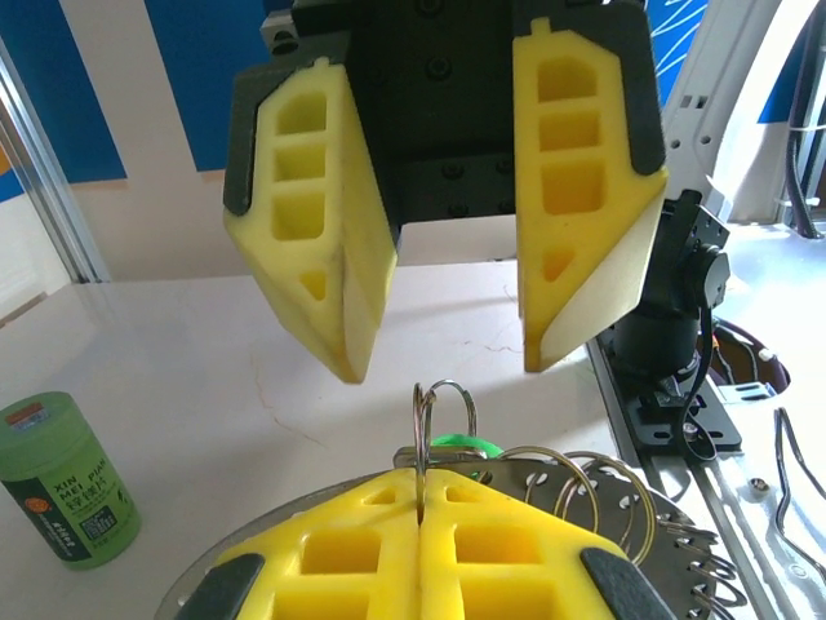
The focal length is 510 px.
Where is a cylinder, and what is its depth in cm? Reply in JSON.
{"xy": [62, 481], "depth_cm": 28.9}
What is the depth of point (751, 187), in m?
0.650
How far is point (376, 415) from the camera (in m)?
0.419
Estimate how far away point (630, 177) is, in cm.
8.6
